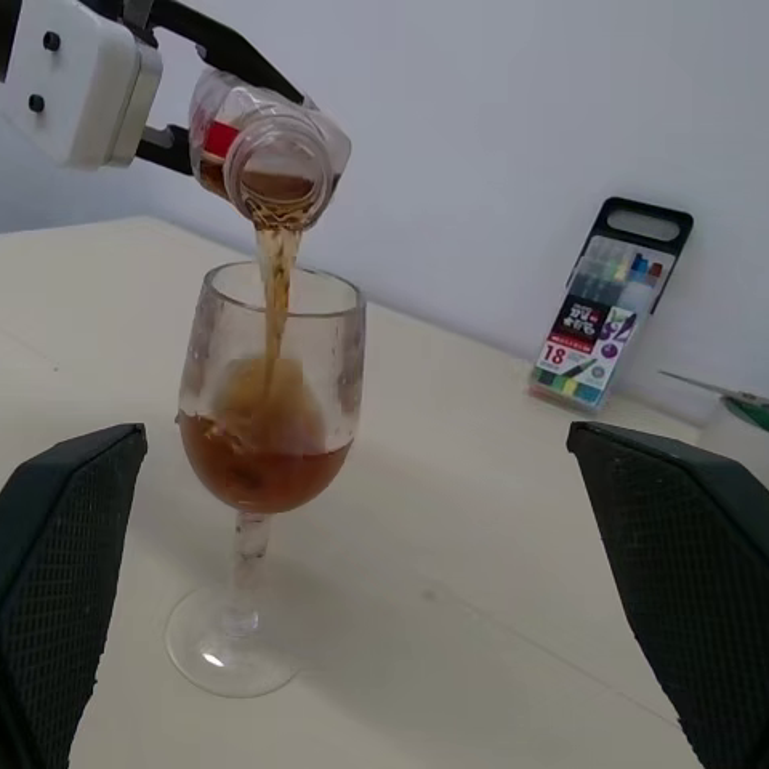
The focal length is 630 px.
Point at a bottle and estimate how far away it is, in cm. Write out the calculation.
Position in the image: (268, 152)
Edge pixels: (189, 134), (337, 180)
Size in pixels = sqrt((337 - 189)^2 + (180 - 134)^2) = 155 px
Physical size ≈ 5.8 cm
Distance from the camera = focal length * physical size / size in pixels = 630 * 5.8 / 155 = 23.6 cm
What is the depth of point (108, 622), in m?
0.085
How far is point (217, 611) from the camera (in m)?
0.301
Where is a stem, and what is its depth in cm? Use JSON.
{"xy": [250, 524], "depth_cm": 25.5}
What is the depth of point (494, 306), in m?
0.667
